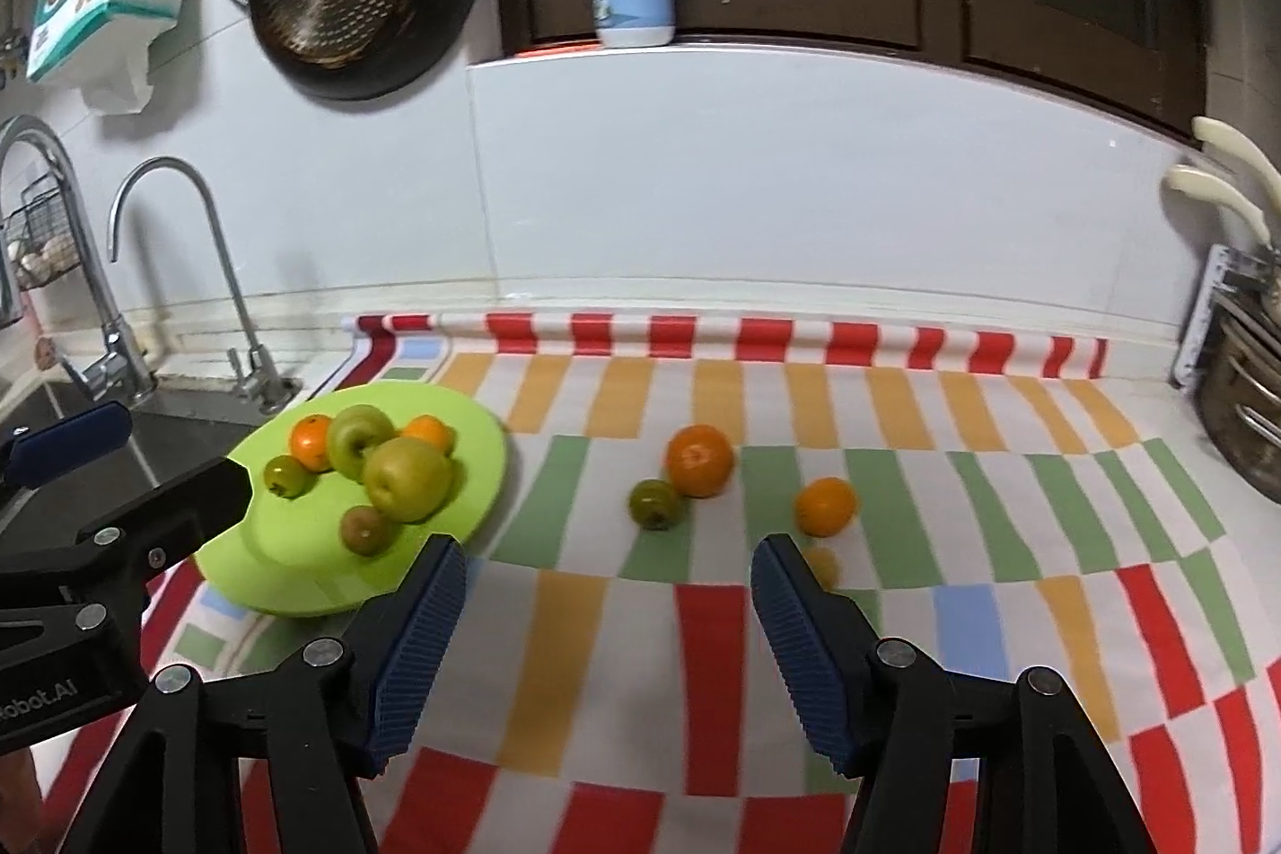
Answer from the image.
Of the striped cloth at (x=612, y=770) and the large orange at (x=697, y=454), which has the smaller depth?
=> striped cloth
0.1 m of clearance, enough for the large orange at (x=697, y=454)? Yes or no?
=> yes
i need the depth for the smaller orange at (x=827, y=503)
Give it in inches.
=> 10.8
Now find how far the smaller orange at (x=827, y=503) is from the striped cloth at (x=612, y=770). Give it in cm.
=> 17.2
